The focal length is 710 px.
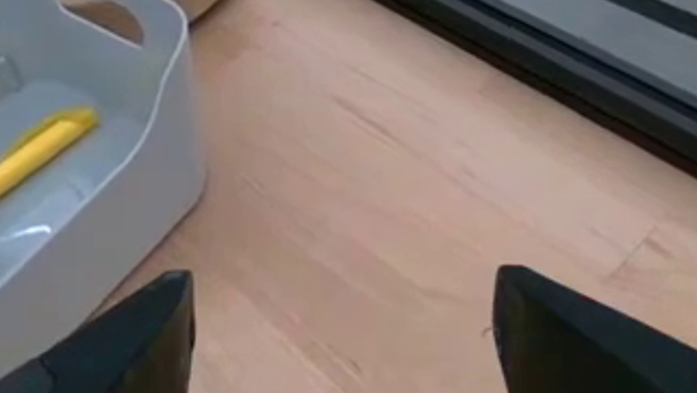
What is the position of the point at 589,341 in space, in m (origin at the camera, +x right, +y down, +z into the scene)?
(0.027, 0.016, 0.083)

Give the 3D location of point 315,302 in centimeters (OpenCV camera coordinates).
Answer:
(-1.3, 3.9, 26.2)

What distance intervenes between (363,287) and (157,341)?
18.8 cm

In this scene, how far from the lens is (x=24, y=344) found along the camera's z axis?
0.227m

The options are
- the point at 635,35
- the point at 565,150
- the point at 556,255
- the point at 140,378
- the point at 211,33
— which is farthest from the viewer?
the point at 635,35

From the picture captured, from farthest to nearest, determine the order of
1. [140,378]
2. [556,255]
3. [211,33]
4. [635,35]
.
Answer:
1. [635,35]
2. [211,33]
3. [556,255]
4. [140,378]

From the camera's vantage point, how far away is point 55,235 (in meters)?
0.212

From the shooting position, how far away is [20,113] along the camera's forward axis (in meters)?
0.318

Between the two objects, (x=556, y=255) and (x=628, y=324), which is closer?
(x=628, y=324)

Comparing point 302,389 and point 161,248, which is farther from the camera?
point 161,248

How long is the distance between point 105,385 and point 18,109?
0.294 meters

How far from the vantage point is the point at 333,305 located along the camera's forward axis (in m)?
0.261

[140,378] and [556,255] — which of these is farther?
[556,255]

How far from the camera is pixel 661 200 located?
285 mm

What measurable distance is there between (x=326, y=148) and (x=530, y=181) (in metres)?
0.085

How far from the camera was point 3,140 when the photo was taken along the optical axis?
12.15 inches

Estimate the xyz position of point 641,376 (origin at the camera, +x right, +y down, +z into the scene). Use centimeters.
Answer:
(2.9, 1.8, 7.4)

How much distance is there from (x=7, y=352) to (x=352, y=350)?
11.7cm

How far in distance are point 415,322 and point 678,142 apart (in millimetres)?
128

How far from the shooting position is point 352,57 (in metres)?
0.339

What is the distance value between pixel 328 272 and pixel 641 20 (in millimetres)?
1609

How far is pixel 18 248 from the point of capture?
275 mm

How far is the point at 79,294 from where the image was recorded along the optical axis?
0.242 metres
